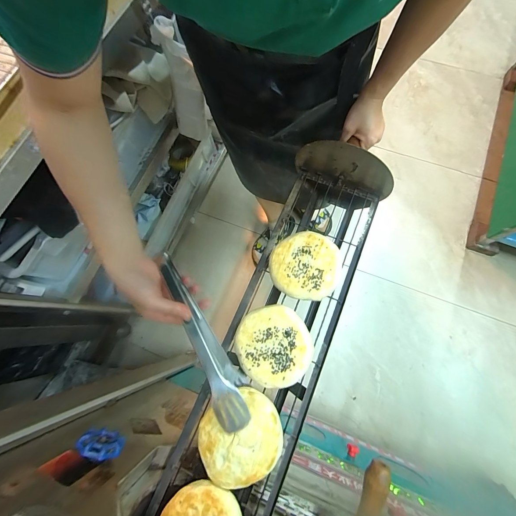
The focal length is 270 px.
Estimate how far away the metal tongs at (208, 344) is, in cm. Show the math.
Edges: (167, 256), (234, 433)
Actual span ≈ 28.5 cm
Span in pixels = √((234 − 167)² + (433 − 256)²) = 189 px
Distance = focal length × actual span ÷ span in pixels = 270 × 28.5 ÷ 189 = 40.7 cm
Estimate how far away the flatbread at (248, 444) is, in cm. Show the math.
Edges: (242, 386), (242, 488)
Actual span ≈ 13.9 cm
Span in pixels = 488 − 386 = 102 px
Distance = focal length × actual span ÷ span in pixels = 270 × 13.9 ÷ 102 = 36.8 cm
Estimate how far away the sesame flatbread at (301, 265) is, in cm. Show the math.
Edges: (268, 264), (342, 264)
Actual span ≈ 12.1 cm
Span in pixels = 342 − 268 = 74 px
Distance = focal length × actual span ÷ span in pixels = 270 × 12.1 ÷ 74 = 44.1 cm
